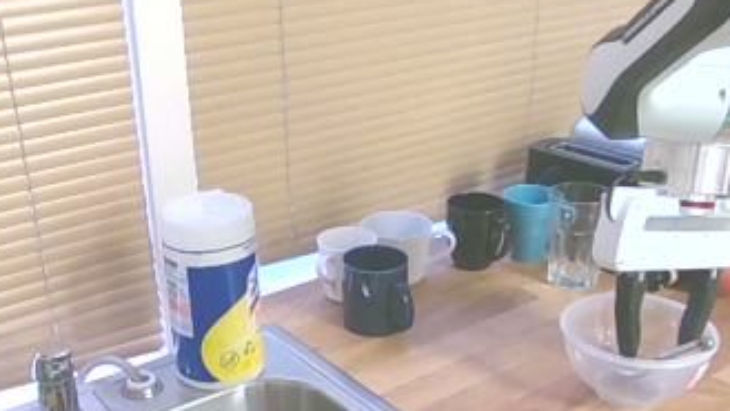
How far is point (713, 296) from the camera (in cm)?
91.0
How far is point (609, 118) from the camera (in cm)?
76.5
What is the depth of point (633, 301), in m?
0.868
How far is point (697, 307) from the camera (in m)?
0.913
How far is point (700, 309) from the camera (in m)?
0.911
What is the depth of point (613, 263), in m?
0.841
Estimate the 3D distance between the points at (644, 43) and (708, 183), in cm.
21.6
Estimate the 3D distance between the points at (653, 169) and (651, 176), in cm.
1.5
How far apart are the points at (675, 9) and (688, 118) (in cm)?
13.9
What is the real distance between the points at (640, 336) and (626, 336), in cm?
1.3
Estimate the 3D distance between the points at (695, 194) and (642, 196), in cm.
6.2
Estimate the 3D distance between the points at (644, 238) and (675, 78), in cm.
17.1
